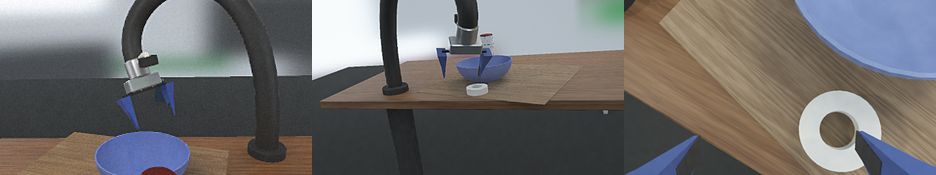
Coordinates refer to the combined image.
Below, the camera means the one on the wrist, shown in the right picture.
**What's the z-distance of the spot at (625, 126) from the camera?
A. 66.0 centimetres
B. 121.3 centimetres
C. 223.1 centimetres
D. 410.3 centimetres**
B. 121.3 centimetres

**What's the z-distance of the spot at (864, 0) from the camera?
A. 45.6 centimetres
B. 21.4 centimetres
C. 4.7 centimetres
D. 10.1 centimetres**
B. 21.4 centimetres

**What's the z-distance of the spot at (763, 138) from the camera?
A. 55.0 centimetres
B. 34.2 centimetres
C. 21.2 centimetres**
C. 21.2 centimetres

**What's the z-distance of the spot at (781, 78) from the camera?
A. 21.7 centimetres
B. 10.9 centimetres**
A. 21.7 centimetres

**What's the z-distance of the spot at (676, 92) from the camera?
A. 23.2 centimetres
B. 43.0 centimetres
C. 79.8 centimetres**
A. 23.2 centimetres

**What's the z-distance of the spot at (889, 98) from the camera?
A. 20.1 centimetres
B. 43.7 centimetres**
A. 20.1 centimetres

